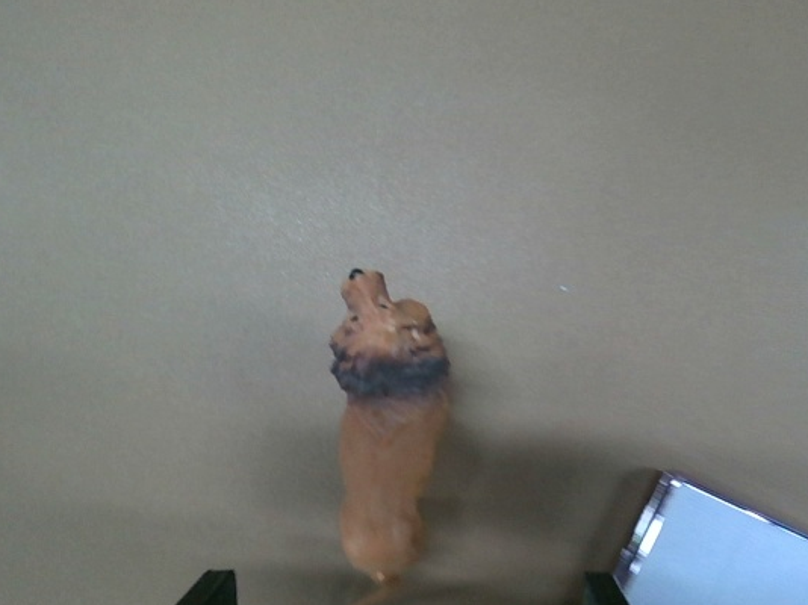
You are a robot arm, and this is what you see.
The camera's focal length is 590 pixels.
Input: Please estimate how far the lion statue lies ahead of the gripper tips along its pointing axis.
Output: That'd be 0.9 centimetres.
